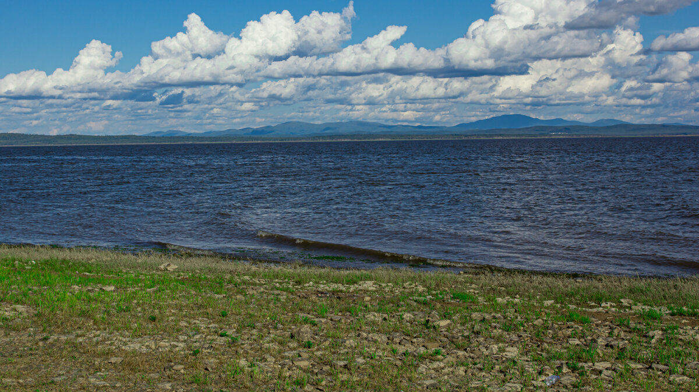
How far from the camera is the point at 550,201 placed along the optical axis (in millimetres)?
40000

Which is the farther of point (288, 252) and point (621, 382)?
point (288, 252)

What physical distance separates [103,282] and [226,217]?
67.5ft

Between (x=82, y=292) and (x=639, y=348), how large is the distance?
12526 mm

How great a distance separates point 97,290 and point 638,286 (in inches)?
614

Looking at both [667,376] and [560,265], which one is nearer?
[667,376]

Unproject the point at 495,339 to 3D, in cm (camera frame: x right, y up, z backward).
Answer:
(293, -288, -1043)

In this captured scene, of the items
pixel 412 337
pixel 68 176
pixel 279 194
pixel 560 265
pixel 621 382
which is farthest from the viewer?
pixel 68 176

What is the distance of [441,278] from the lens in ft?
56.2

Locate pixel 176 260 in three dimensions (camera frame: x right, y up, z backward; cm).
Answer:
(-699, -261, -2095)

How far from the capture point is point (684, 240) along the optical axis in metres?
25.4

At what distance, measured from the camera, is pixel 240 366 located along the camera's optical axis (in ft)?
29.0

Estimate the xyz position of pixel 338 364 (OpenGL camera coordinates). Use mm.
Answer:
(-198, -2934, -9055)

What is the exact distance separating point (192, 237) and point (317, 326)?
19.8m

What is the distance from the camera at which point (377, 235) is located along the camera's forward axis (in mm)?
28734

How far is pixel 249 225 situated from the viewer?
106 feet

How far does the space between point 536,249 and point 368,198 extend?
67.3ft

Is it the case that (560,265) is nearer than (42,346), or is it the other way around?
(42,346)

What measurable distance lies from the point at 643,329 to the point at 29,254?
2143cm

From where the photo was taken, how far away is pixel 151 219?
115ft

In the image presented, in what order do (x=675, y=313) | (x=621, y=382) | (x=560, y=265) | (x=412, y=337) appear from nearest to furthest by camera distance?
(x=621, y=382) < (x=412, y=337) < (x=675, y=313) < (x=560, y=265)

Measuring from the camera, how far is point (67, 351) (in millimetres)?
9242

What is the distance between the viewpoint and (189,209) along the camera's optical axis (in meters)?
39.1
